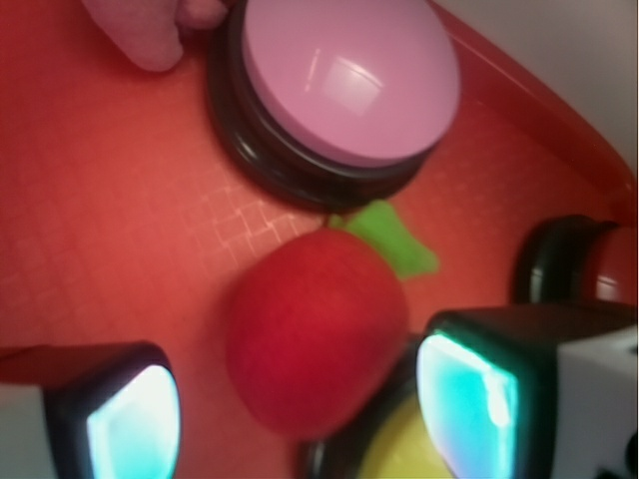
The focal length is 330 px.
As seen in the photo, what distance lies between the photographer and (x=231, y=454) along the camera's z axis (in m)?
0.101

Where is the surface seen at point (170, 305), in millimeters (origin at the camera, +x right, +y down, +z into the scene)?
(-41, 19, 100)

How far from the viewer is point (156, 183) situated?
0.103 metres

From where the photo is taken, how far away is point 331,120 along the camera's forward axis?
0.089 metres

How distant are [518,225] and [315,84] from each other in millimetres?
124

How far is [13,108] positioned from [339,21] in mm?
102

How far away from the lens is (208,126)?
0.360 ft

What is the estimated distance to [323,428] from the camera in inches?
2.88

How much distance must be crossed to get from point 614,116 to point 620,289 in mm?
95

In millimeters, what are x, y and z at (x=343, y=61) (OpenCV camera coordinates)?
(11, -52, 91)

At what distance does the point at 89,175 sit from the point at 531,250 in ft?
0.582

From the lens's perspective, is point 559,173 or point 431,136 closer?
point 431,136

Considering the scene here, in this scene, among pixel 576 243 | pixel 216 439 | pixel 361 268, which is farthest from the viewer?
pixel 576 243

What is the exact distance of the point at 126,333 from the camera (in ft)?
0.313

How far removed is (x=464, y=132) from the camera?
148mm

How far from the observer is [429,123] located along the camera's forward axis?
9.8 centimetres

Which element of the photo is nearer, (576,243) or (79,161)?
(79,161)

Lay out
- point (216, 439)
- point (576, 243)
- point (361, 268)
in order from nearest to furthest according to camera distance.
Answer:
point (361, 268)
point (216, 439)
point (576, 243)

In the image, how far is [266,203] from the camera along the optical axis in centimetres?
11.3

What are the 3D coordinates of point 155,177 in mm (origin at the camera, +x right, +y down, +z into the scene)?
(-47, -21, 103)

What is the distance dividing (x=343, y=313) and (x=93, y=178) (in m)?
0.085

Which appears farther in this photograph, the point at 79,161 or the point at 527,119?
the point at 527,119
